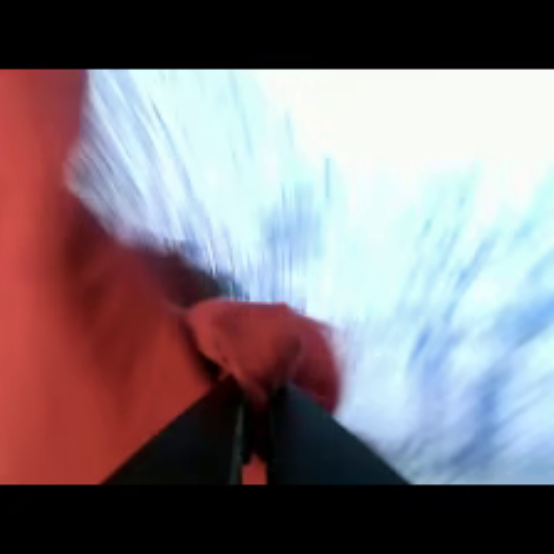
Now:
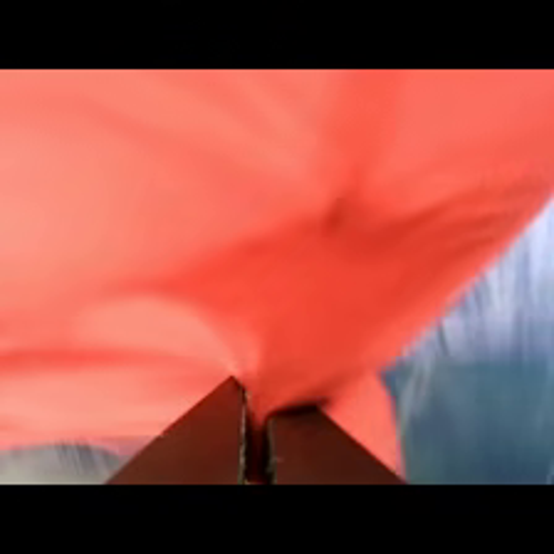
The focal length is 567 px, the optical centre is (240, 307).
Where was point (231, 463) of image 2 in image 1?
on the gripper
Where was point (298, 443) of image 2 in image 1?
on the gripper
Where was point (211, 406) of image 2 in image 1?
on the gripper
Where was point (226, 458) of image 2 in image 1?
on the gripper
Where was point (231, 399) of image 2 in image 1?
on the gripper
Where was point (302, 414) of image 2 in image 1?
on the gripper
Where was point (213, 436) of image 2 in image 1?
on the gripper
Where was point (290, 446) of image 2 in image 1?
on the gripper
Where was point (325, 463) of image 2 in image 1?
on the gripper
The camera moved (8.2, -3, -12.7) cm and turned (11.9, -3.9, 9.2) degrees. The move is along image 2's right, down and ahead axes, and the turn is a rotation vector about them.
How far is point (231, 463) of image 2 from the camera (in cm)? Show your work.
Match in image 1: it moves with the camera, so can't triangulate
Depth ≈ 10.6 cm
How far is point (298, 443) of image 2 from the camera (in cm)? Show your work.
Match in image 1: it moves with the camera, so can't triangulate
Depth ≈ 11.4 cm
